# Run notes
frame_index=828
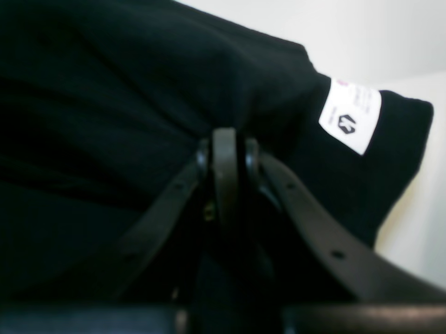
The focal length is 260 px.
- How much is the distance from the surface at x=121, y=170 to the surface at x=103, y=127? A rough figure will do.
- ~1 in
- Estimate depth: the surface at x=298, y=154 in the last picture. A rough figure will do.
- It's about 6 in away.
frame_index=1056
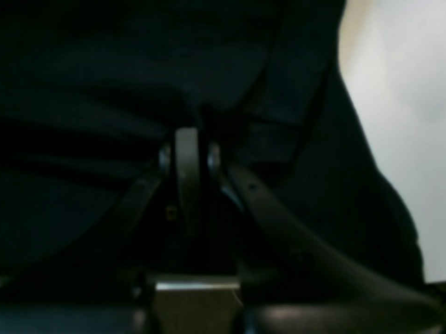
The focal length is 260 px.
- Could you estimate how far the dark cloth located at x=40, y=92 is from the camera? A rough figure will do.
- About 5 in.
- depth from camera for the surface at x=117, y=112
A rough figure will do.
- Estimated at 5 in.
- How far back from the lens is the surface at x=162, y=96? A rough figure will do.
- Somewhere near 5 in.
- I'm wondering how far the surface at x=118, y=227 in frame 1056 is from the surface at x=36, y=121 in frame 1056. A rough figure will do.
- Close to 4 in.
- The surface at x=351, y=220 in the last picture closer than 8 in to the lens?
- yes
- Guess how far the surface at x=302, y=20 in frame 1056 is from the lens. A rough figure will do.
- Maybe 5 in.
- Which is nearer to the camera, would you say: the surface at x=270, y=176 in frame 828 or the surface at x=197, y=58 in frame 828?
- I'd say the surface at x=270, y=176 in frame 828.
